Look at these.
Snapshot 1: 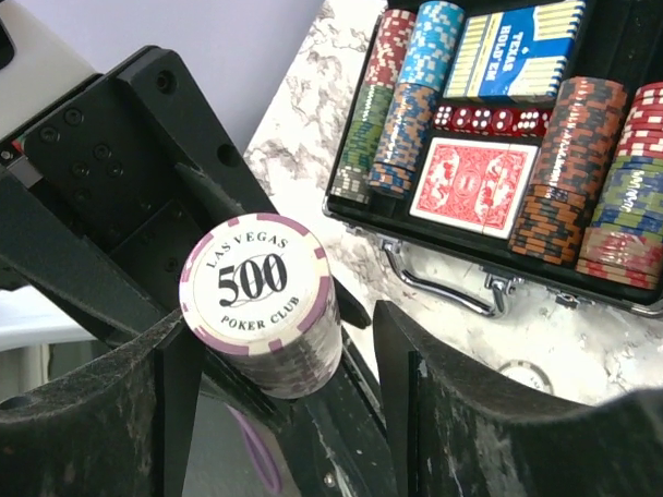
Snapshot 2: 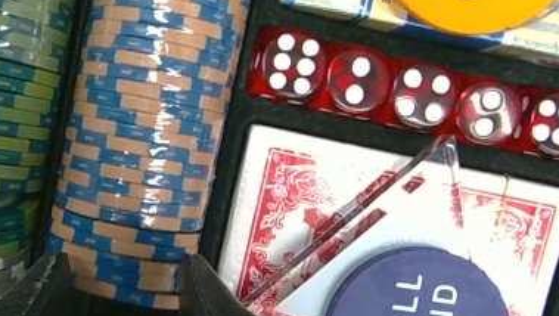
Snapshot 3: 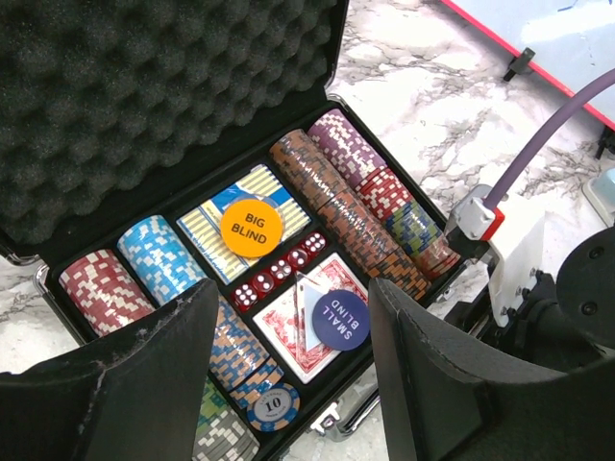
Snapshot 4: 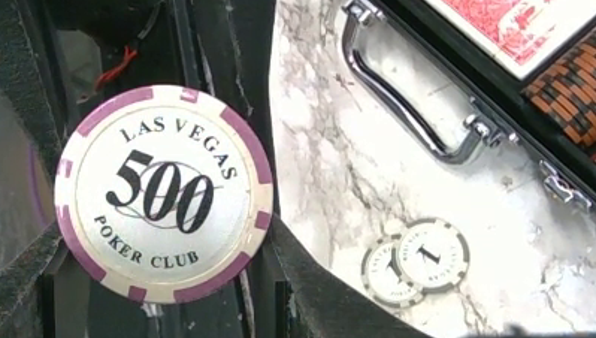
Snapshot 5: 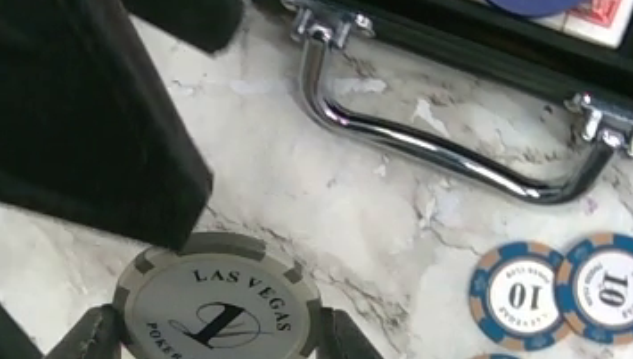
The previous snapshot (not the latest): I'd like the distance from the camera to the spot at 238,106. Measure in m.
0.165 metres.
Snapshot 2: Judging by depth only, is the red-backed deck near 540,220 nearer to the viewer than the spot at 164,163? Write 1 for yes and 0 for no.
0
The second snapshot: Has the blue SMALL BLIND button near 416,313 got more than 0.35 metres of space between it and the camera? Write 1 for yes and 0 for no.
0
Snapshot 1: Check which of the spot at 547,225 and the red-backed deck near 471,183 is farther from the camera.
The red-backed deck near 471,183.
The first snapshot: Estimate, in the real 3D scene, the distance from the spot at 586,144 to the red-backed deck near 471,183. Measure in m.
0.087 metres.
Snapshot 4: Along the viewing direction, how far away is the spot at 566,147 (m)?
0.314 metres.
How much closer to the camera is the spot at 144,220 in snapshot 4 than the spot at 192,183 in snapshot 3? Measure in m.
0.212 metres.
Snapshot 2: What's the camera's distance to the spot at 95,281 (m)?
0.146 metres.
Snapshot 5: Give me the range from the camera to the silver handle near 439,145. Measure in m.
0.290 metres.
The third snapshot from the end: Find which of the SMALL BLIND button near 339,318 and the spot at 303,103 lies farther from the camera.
The spot at 303,103.
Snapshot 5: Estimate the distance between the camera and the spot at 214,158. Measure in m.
0.306 metres.
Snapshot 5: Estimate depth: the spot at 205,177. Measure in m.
0.112 metres.
